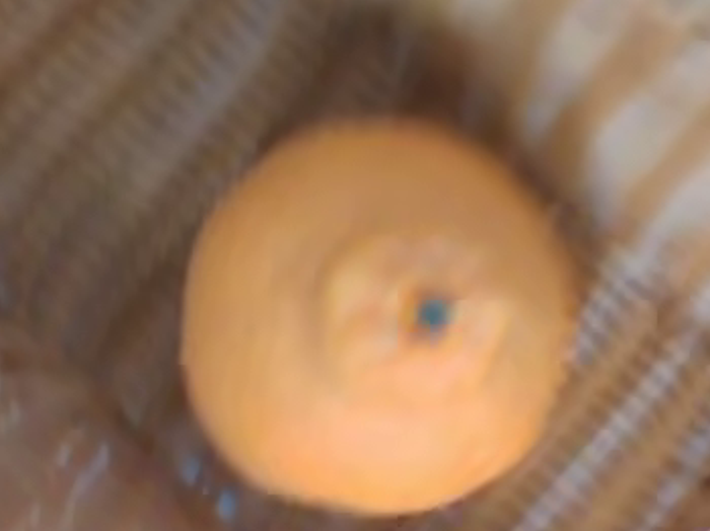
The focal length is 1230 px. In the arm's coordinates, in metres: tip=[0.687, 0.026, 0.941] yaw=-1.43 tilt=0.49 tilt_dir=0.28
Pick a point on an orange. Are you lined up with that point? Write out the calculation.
Orange: pixel (384, 311)
Going straight down, the gripper lands at: (370, 342)
Gap right in the picture ≈ 0.003 m
Gap up in the picture ≈ 0.007 m
Picture right, in the arm's axes = (cos(yaw), sin(yaw)) = (cos(-1.43), sin(-1.43)) = (0.140, -0.990)
Picture up, in the arm's axes = (-sin(yaw), cos(yaw)) = (0.990, 0.140)
Move = gap right × picture right + gap up × picture up = 0.003 × (0.140, -0.990) + 0.007 × (0.990, 0.140) = (0.007, -0.002) m
Target = tip + move = (0.687, 0.026) + (0.007, -0.002) = (0.694, 0.024) m
Length of the move = √(0.007² + (-0.002)²) = 0.007 m
Lined up (within 0.02 m)? 0.007 < 0.02, so yes
